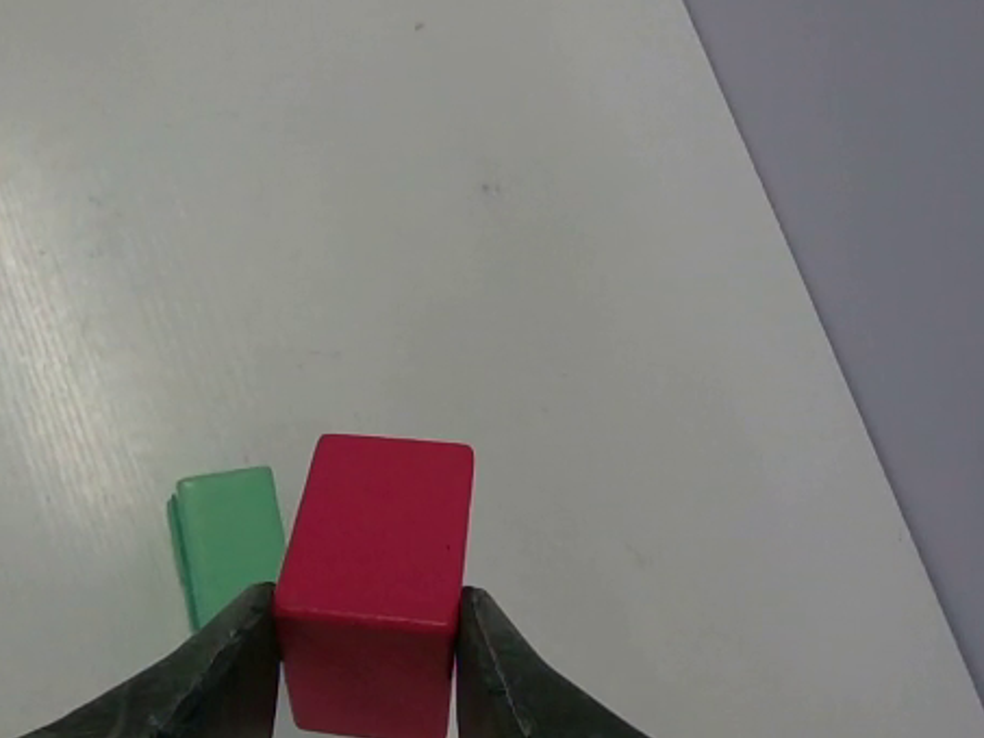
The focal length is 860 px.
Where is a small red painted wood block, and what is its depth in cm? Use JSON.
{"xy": [381, 537], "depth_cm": 14.0}
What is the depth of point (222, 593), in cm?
28.6
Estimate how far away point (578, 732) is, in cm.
8.3
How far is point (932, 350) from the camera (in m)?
0.381
